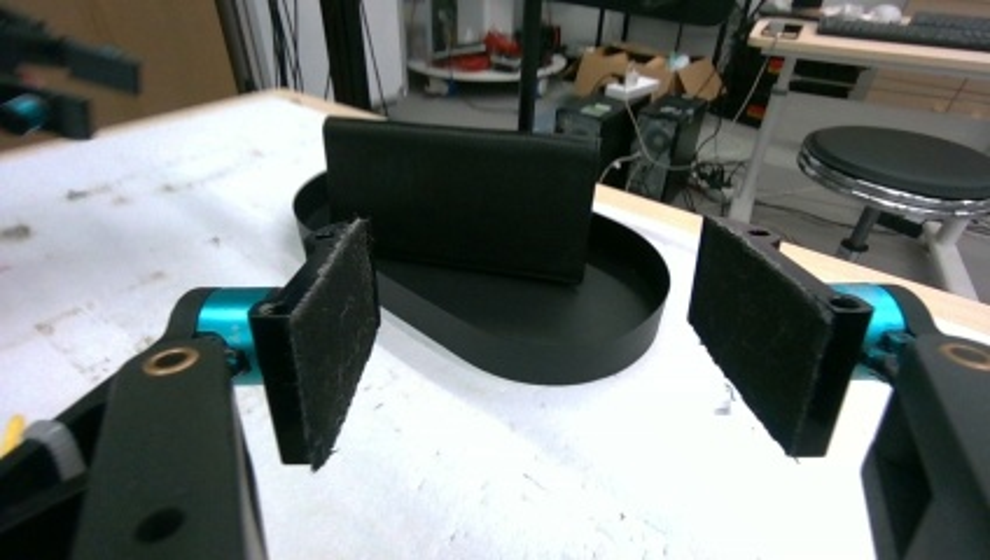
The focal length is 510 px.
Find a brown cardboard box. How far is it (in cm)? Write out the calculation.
Position in the image: (696, 80)
Edges: (580, 69), (715, 73)
Apparent size = √((715 - 580)² + (73 - 69)²) = 135 px
True size ≈ 66.1 cm
Distance from the camera = focal length · true size / apparent size = 510 · 66.1 / 135 = 249.7 cm
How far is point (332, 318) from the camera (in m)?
0.09
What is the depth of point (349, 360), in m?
0.09
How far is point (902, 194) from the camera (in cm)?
81.2
